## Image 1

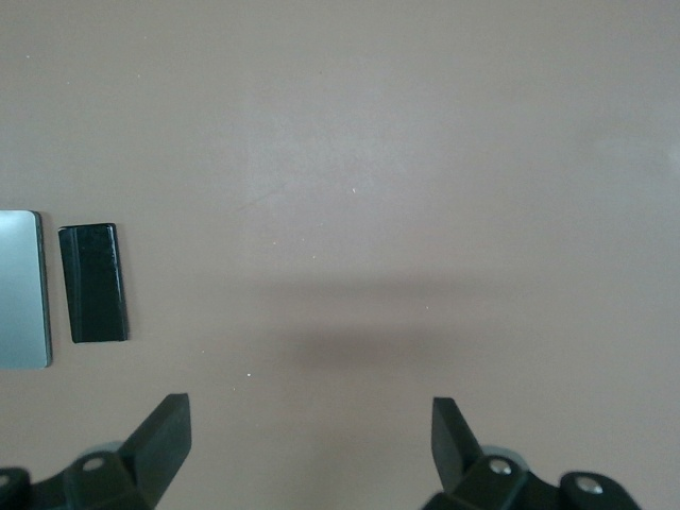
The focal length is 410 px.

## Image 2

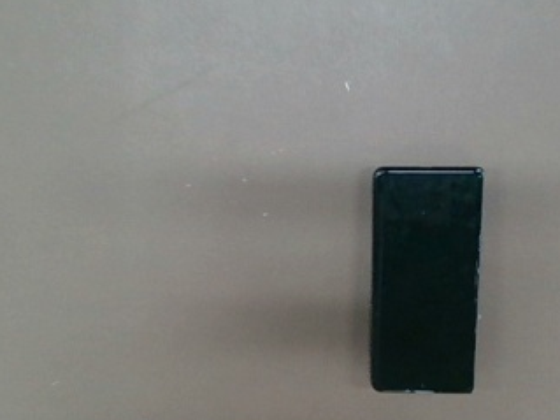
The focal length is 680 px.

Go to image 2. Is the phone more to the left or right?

right

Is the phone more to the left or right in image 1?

left

